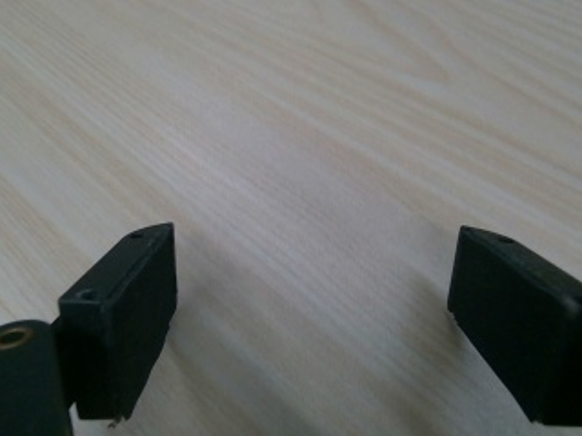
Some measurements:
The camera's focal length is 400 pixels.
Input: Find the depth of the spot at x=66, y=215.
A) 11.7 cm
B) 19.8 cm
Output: A
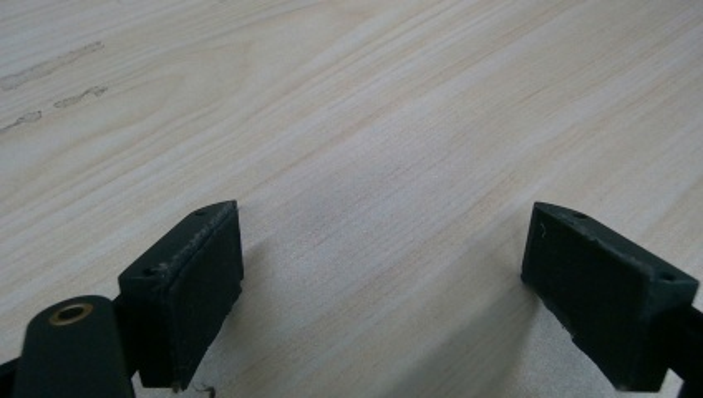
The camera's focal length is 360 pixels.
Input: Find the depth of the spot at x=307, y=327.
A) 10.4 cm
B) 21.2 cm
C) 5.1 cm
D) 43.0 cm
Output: A
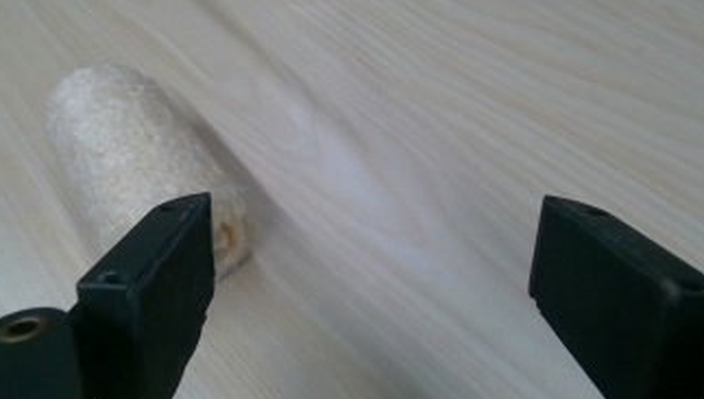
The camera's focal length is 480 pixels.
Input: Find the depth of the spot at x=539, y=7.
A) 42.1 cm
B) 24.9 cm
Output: B
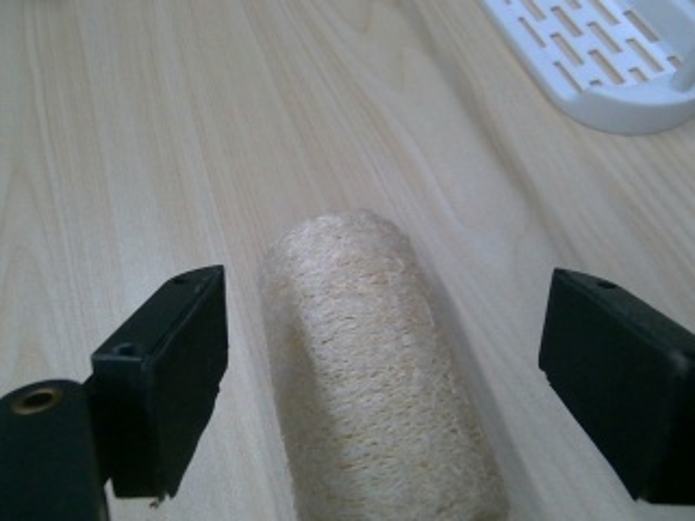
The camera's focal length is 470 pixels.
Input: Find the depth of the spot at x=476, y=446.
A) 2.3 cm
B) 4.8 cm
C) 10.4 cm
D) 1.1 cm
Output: C
